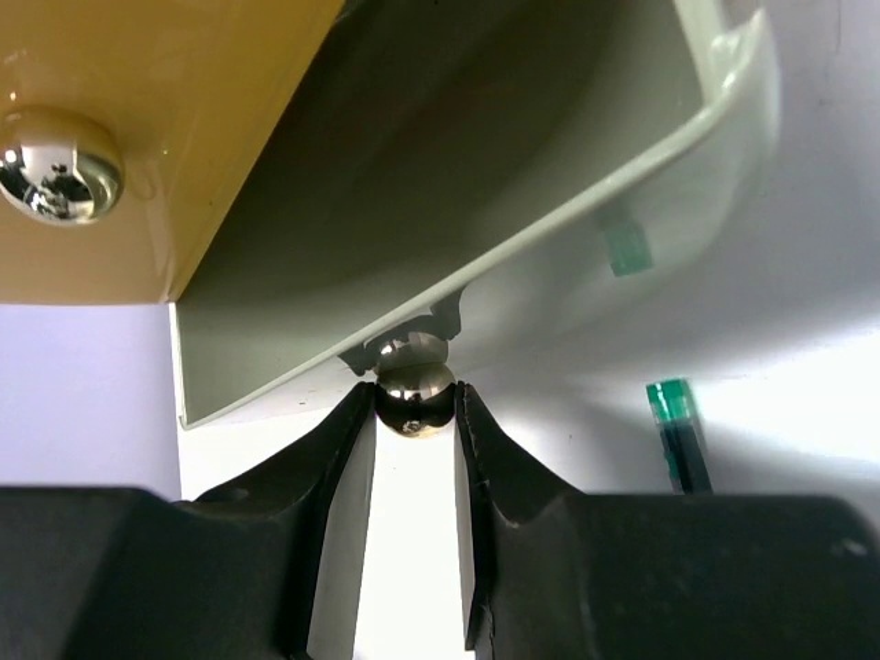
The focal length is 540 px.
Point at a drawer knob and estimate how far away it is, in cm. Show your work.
Pixel: (59, 158)
Endpoints: (61, 112), (61, 224)
Apparent span = 224 - 112 = 112 px
Physical span: about 2.2 cm
Depth = focal length * physical span / apparent span = 540 * 2.2 / 112 = 10.6 cm
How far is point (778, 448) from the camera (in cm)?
12.5
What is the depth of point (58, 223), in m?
0.108
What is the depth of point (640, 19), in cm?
14.0
